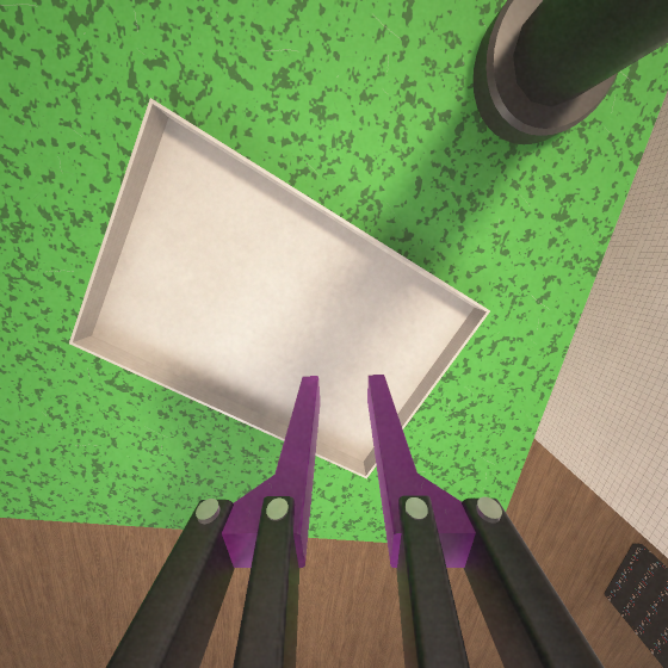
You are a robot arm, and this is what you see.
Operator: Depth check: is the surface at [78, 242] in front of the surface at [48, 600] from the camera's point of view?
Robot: yes
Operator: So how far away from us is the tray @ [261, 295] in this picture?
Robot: Maybe 23 centimeters.
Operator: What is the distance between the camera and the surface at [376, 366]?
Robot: The depth is 25 centimeters.
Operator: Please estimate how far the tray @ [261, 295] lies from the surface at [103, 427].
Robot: It's about 21 centimeters.
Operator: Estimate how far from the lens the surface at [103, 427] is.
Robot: Roughly 27 centimeters.
